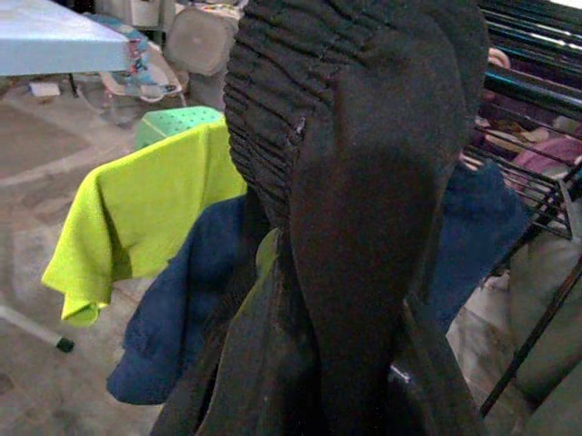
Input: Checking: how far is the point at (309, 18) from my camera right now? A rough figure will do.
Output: 0.08 m
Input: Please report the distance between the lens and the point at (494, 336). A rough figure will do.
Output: 1.20 m
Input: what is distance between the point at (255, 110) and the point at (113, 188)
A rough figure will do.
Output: 0.26 m
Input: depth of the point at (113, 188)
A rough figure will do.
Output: 0.31 m
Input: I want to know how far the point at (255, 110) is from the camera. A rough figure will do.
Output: 0.09 m
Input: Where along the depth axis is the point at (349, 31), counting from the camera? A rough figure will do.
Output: 0.07 m
